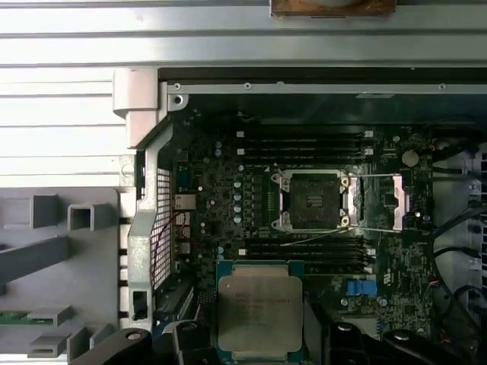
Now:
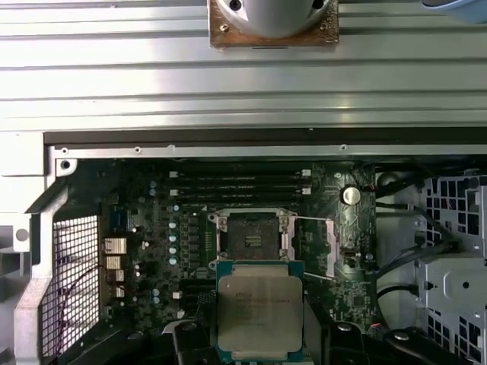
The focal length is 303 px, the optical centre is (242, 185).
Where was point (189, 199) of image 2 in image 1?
[253, 160]
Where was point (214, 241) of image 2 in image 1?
[276, 201]
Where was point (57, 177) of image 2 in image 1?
[168, 112]
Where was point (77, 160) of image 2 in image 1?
[189, 95]
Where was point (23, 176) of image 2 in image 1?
[137, 110]
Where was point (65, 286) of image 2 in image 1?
[158, 227]
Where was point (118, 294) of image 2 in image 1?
[184, 251]
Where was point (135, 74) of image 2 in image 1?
[197, 40]
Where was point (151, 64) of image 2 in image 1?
[212, 31]
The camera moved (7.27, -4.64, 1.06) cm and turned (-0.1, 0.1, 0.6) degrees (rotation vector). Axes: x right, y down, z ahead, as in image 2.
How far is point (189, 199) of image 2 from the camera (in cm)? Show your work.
In image 1: (253, 160)
Lens distortion: small
With the camera's turn undone = (253, 160) rotated by (0.1, -0.1, -0.6) degrees = (252, 159)
Parallax in x = 252 − 189 = 63 px
Pixels from centre = 252 − 242 = 10 px
Depth = (focal length × move right − pixels from centre × move ahead) / parallax = (303 × 7.27 − 10 × 1.06) / 63 = (2202.81 − 10.6) / 63 = 2192.21 / 63 = 34.8 cm
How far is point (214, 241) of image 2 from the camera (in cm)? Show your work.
In image 1: (276, 201)
Lens distortion: small
With the camera's turn undone = (276, 201) rotated by (0.1, -0.1, -0.6) degrees = (276, 200)
Parallax in x = 276 − 214 = 62 px
Pixels from centre = 276 − 242 = 34 px
Depth = (focal length × move right − pixels from centre × move ahead) / parallax = (303 × 7.27 − 34 × 1.06) / 62 = (2202.81 − 36.04) / 62 = 2166.77 / 62 = 34.9 cm
